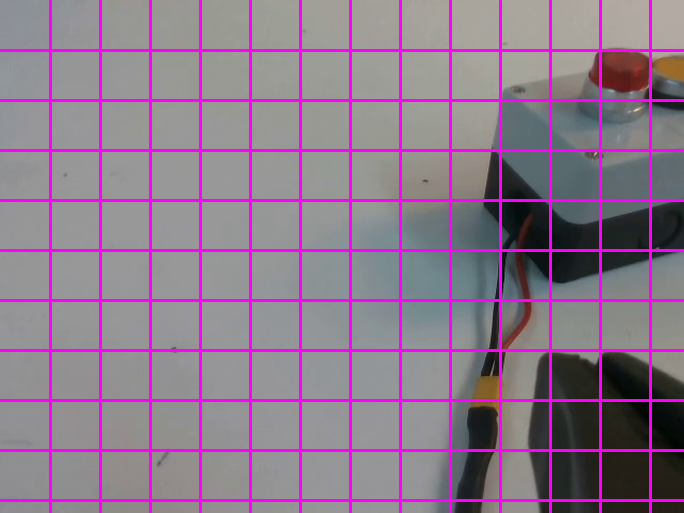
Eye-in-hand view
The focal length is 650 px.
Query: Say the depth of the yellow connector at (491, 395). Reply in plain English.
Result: In this image, the depth of the yellow connector at (491, 395) is roughly 0.24 m.
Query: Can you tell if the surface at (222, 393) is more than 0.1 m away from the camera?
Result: Yes.
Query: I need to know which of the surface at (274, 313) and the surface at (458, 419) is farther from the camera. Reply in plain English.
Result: Of the pair the surface at (274, 313) and the surface at (458, 419), the one farther out is the surface at (274, 313).
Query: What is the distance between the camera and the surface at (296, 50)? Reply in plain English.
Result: The scene depth at the surface at (296, 50) is 0.51 m.
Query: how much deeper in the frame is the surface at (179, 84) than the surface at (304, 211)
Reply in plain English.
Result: With the surface at (304, 211) set to zero depth, the surface at (179, 84) sits at 0.12 m.
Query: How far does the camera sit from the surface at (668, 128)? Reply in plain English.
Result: From where the picture was taken, the surface at (668, 128) is about 0.27 m away.
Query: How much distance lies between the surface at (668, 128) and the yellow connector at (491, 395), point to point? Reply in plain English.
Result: Taking depth into account, the surface at (668, 128) and the yellow connector at (491, 395) are 0.14 m apart.
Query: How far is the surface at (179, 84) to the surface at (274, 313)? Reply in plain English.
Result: distance from the surface at (179, 84) to the surface at (274, 313) is roughly 0.25 m
